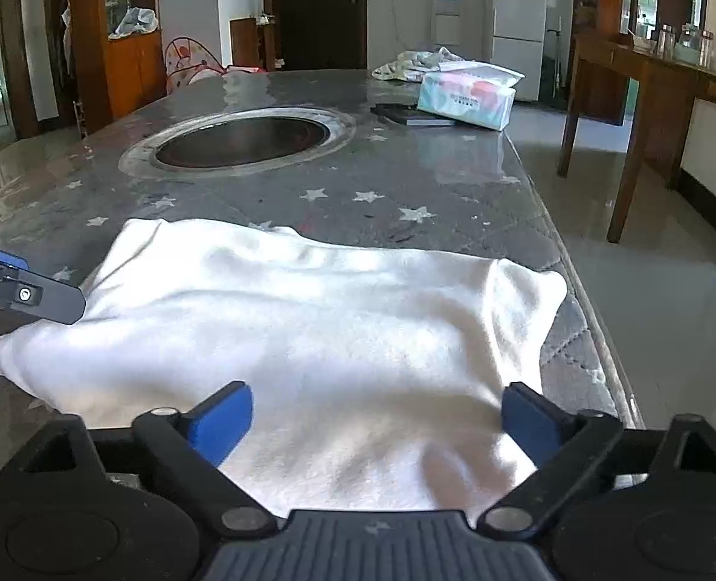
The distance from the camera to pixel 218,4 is 3.08 metres.
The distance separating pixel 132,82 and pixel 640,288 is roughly 3.68 metres.
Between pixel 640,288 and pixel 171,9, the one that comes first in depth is pixel 640,288.
